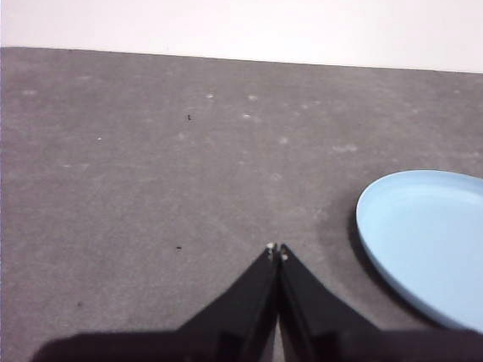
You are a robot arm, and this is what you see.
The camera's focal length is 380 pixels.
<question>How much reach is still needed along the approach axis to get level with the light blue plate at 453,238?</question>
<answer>203 millimeters.</answer>
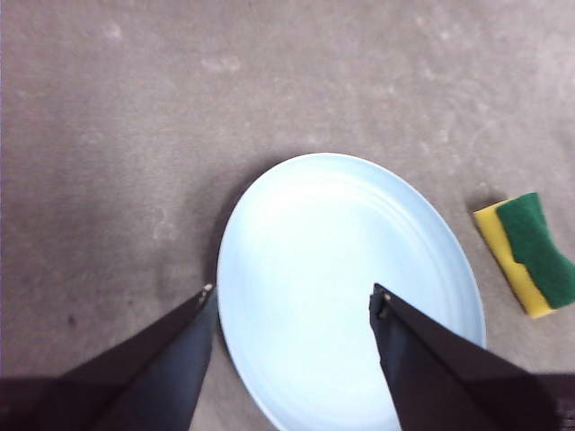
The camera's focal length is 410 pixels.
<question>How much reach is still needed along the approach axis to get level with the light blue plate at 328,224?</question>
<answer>179 millimeters.</answer>
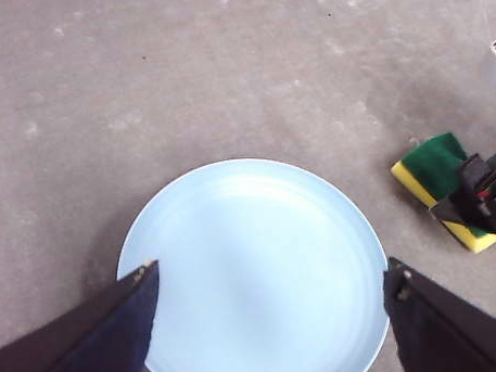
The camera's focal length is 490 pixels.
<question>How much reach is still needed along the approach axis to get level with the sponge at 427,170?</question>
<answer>309 millimeters.</answer>
